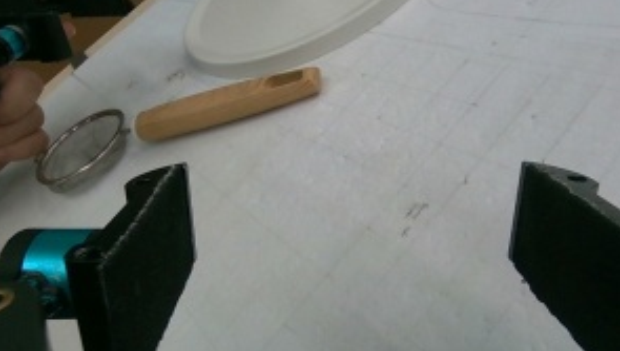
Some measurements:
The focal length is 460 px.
camera depth of the spot at pixel (3, 36) = 222 millimetres.
Euclidean the spot at pixel (3, 36)–the spot at pixel (221, 80) = 126 millimetres.
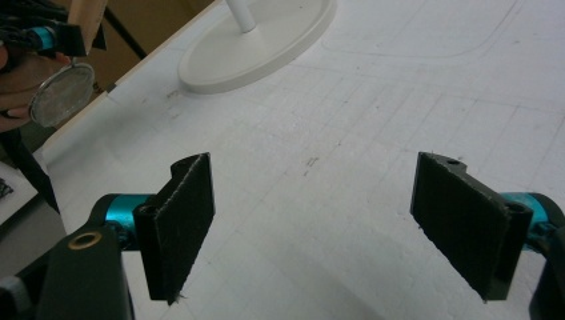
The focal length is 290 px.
camera depth of the spot at pixel (187, 271) = 78 millimetres.
Euclidean the spot at pixel (192, 243)–the spot at pixel (175, 127) = 238 millimetres.
